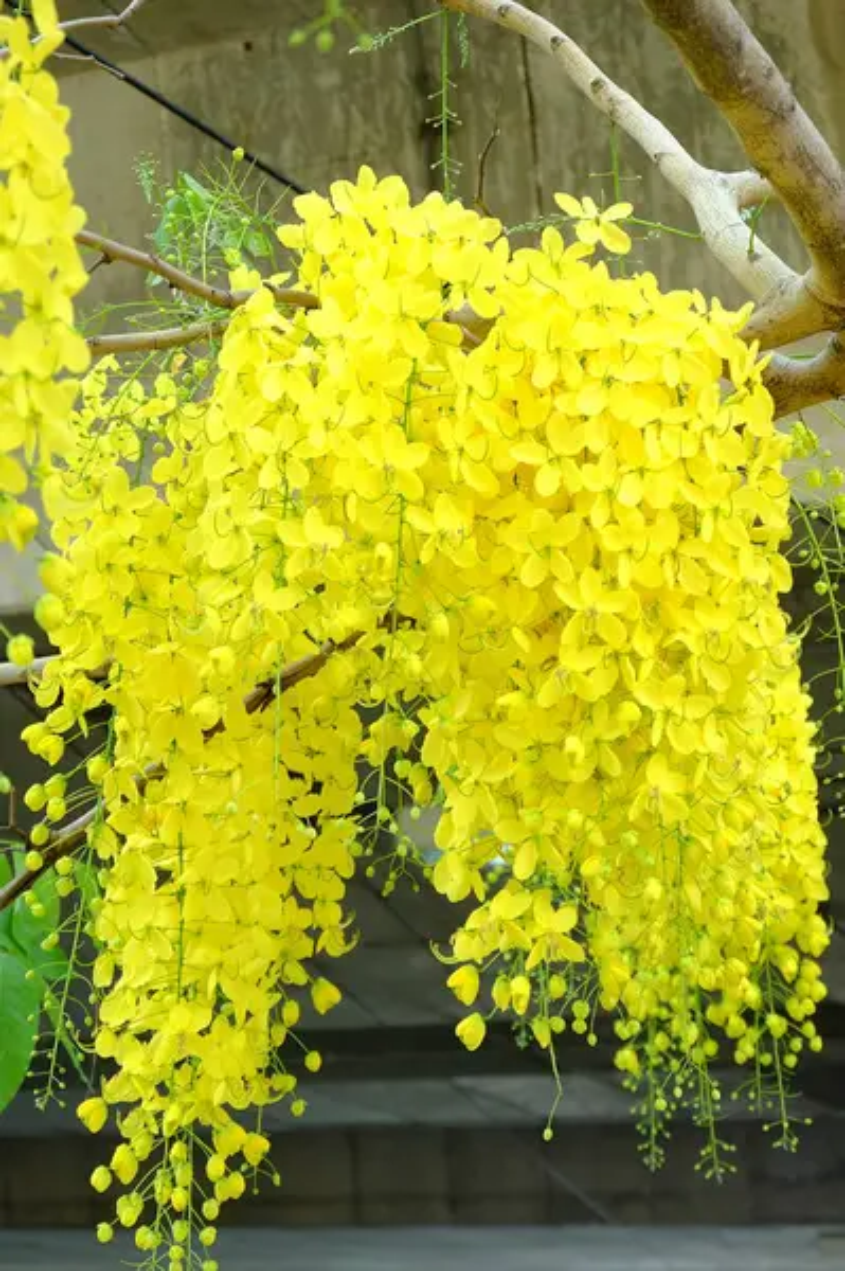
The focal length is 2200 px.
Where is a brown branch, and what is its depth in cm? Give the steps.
Pixel: (187, 278)
Opposite edges: (77, 240), (318, 308)
Size in the image = √((318 - 77)² + (308 - 240)²) = 250 px
Actual size ≈ 17.0 cm
Distance from the camera = focal length × actual size / size in the image = 2200 × 17.0 / 250 = 149.6 cm
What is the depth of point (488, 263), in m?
1.356
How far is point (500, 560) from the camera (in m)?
1.342
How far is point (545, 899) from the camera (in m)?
1.367
